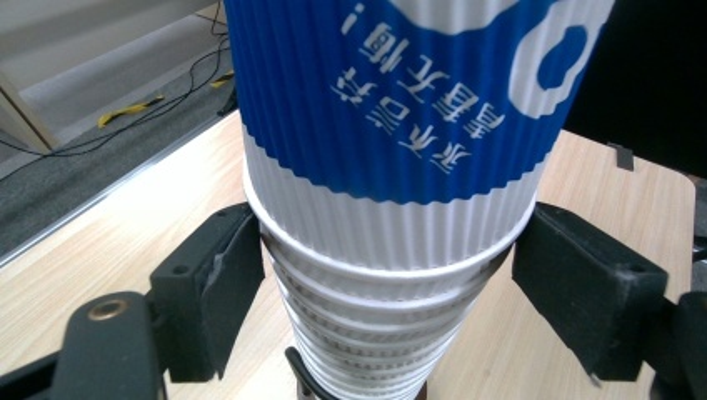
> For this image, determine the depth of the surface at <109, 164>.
135.5 cm
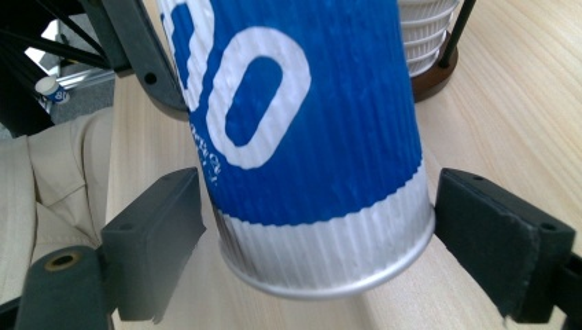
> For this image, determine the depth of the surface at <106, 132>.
34.4 cm
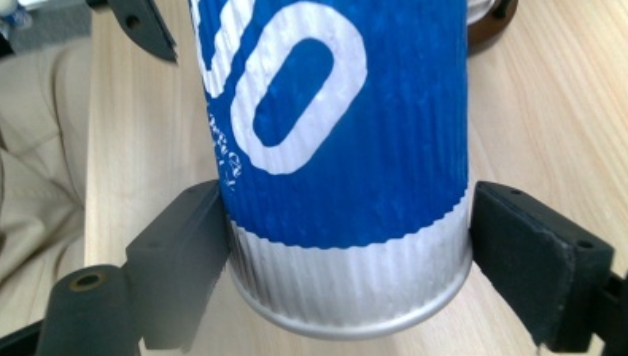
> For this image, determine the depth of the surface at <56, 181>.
30.2 cm
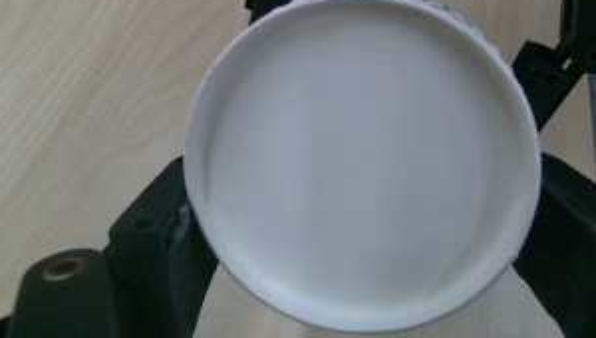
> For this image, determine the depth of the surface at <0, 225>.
20.4 cm
